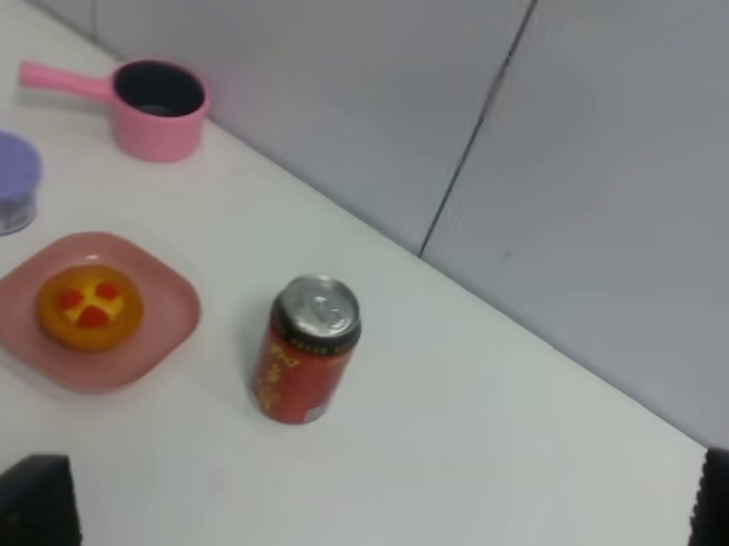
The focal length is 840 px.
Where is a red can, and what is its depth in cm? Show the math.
Position in the image: (306, 350)
Opposite edges: (264, 338), (348, 361)
Span in pixels = √((348 - 264)² + (361 - 338)²) = 87 px
True span ≈ 6.0 cm
Depth = focal length · true span / span in pixels = 840 · 6.0 / 87 = 57.9 cm
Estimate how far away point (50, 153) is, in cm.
73.8
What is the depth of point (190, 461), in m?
0.59
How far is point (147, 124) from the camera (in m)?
0.73
